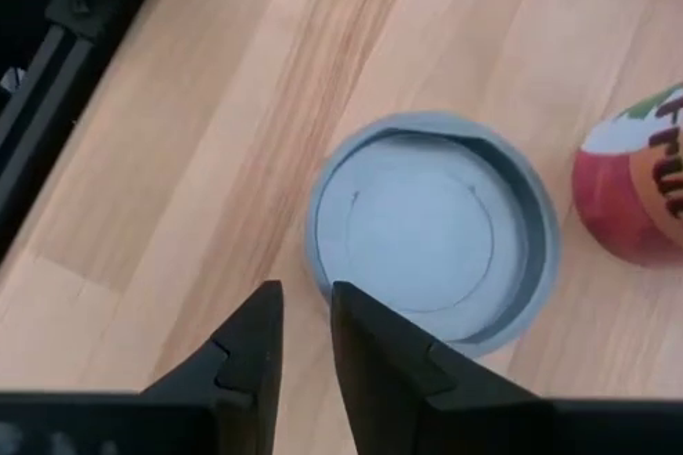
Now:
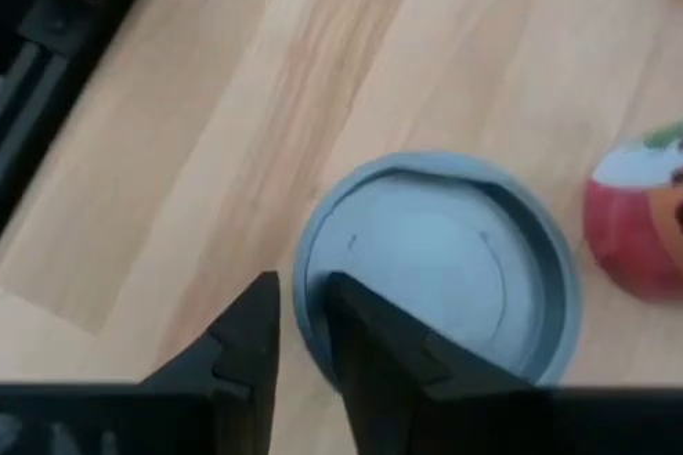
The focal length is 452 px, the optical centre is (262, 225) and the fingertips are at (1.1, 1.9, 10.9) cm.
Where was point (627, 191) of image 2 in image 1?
[611, 159]
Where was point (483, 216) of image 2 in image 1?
[473, 172]
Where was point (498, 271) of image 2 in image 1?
[486, 219]
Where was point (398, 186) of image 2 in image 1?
[396, 145]
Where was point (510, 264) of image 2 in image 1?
[498, 213]
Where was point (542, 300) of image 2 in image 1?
[528, 246]
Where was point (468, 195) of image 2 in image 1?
[460, 153]
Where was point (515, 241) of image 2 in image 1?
[501, 193]
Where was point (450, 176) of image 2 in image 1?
[447, 135]
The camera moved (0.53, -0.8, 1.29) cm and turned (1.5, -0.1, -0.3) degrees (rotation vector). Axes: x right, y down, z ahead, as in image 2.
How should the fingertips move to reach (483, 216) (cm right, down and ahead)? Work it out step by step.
In image 1: (473, 172)
Lens distortion: small
Without the rotation = (473, 172) rotated by (-1.5, 0.1, 0.3) degrees = (474, 185)
Disparity in y = 185 − 216 = -31 px
Pixels from centre = 185 − 225 = -40 px
Depth = (focal length × move down − pixels from centre × move ahead) / disparity = (452 × (-0.8) − (-40) × 1.29) / (-31) = (-361.6 − (-51.6)) / (-31) = -310 / (-31) = 10.0 cm
Right of the camera = (x − centre x) × depth / focal length = (483 − 262) × 10.0 / 452 = 4.9 cm
Down from the camera = (y − centre y) × depth / focal length = (216 − 225) × 10.0 / 452 = -0.2 cm
From the fingertips = (right, down, depth) − fingertips = (4.9, -0.2, 10.0) − (1.1, 1.9, 10.9) = (3.8, -2.1, -0.9) cm
Between the fingers? no
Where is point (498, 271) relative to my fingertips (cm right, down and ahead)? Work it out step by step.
In image 1: (486, 219)
Lens distortion: small
Without the rotation = (486, 219) rotated by (-1.5, 0.1, 0.3) degrees = (487, 232)
Disparity in y = 232 − 271 = -39 px
Pixels from centre = 232 − 225 = 7 px
Depth = (focal length × move down − pixels from centre × move ahead) / disparity = (452 × (-0.8) − 7 × 1.29) / (-39) = (-361.6 − 9.03) / (-39) = -370.63 / (-39) = 9.5 cm
Right of the camera = (x − centre x) × depth / focal length = (498 − 262) × 9.5 / 452 = 5.0 cm
Down from the camera = (y − centre y) × depth / focal length = (271 − 225) × 9.5 / 452 = 1.0 cm
From the fingertips = (right, down, depth) − fingertips = (5.0, 1.0, 9.5) − (1.1, 1.9, 10.9) = (3.9, -0.9, -1.4) cm
Between the fingers? maybe
